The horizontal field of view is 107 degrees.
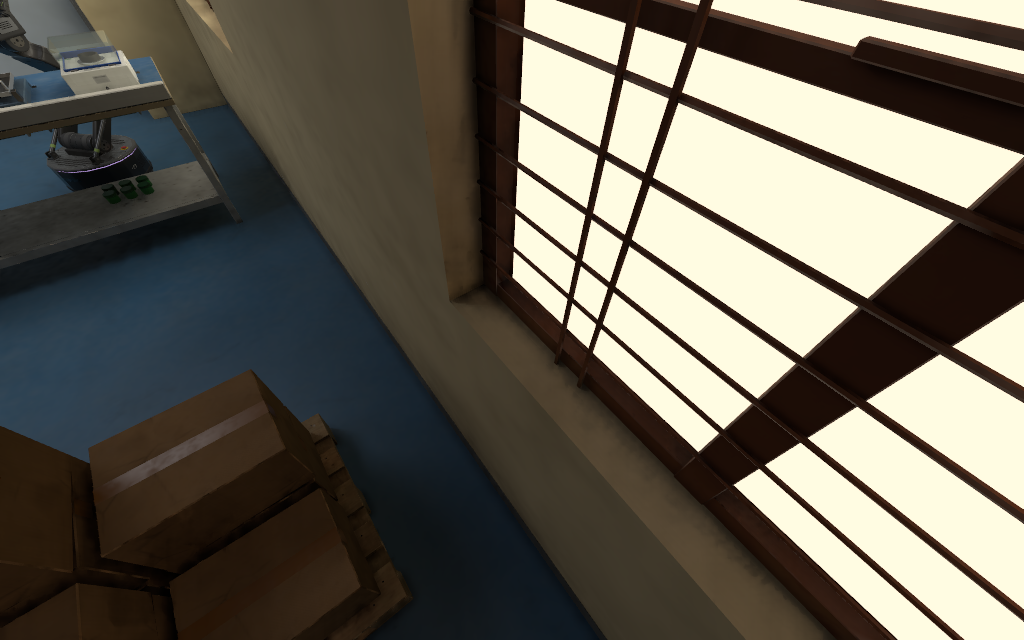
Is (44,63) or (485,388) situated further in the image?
(44,63)

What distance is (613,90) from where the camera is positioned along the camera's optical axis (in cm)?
41.2

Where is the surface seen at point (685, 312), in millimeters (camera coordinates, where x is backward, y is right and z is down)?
(-554, 250, -11)

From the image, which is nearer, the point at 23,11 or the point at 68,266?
the point at 68,266

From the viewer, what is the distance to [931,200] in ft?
0.86

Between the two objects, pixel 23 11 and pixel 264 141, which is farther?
pixel 23 11

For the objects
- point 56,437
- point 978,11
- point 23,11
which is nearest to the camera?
point 978,11

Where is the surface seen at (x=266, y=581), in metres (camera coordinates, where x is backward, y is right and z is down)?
(-1.069, -0.683, 0.728)

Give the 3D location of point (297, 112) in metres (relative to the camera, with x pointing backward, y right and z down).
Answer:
(-1.340, -0.748, -0.724)

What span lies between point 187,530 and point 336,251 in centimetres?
157.0

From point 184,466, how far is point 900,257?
57.76 inches

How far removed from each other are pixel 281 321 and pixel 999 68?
8.115ft

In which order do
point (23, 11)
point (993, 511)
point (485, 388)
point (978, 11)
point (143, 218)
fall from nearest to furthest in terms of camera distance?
1. point (978, 11)
2. point (993, 511)
3. point (485, 388)
4. point (143, 218)
5. point (23, 11)

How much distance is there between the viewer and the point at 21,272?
2.31 metres

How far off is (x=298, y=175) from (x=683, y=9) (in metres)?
2.21

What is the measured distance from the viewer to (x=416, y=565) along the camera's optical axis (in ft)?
4.69

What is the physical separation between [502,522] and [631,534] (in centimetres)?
96.8

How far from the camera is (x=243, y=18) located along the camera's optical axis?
1344 millimetres

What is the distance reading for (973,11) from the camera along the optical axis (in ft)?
0.81

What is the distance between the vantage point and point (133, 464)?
1026 millimetres

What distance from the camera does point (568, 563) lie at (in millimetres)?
1183

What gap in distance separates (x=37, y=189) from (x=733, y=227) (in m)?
4.55

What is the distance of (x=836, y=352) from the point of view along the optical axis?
36.3 centimetres
